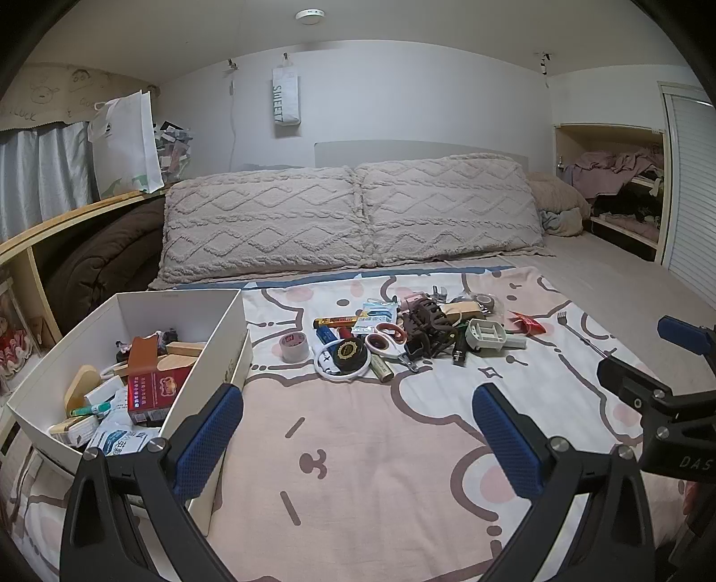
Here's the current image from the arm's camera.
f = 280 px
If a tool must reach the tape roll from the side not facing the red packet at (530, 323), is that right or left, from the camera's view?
Left
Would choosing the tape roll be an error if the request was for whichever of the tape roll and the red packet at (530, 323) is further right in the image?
Yes
